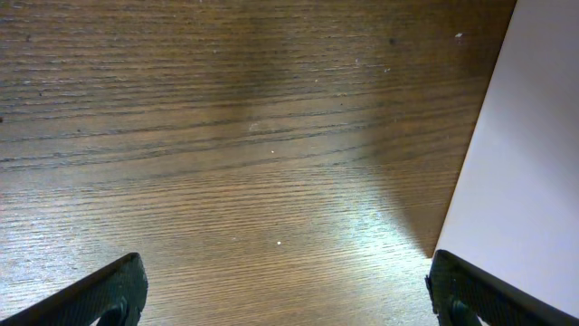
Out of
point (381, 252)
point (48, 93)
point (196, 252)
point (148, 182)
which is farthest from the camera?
point (381, 252)

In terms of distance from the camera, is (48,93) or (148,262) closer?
(48,93)

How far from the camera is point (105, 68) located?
10.8 centimetres

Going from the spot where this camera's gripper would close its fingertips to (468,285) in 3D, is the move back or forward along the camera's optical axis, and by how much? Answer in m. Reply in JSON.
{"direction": "back", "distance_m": 0.020}

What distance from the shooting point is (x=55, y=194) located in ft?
0.406

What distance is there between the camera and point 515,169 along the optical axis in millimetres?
129

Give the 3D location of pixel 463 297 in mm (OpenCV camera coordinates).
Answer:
(46, 36, 78)

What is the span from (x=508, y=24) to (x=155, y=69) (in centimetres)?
15.7

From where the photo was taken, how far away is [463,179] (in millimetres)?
164

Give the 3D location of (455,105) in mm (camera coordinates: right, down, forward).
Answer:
(83, -29, 147)

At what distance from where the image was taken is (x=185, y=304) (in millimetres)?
165

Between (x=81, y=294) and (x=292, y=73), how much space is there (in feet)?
0.332

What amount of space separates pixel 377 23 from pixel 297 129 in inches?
2.19

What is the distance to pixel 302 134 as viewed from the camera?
0.136m

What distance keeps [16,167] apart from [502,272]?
0.714ft

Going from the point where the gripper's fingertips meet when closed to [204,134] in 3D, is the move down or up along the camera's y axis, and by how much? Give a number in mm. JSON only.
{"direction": "up", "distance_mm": 46}

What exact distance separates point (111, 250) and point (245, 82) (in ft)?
0.338

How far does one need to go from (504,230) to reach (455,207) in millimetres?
35

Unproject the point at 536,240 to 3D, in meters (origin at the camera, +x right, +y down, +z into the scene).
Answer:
(0.102, 0.032, 0.120)

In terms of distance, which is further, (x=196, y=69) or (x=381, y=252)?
(x=381, y=252)

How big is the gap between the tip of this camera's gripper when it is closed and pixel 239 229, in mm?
61

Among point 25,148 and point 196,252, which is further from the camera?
point 196,252

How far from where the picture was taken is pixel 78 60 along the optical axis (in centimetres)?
10.6

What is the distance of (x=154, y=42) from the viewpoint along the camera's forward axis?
10.8 centimetres

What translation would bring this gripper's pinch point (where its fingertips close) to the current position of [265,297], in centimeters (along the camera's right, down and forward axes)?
(-1.4, 4.6, 7.9)

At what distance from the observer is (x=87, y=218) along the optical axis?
0.131 m

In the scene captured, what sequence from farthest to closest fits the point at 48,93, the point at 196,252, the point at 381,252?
the point at 381,252, the point at 196,252, the point at 48,93
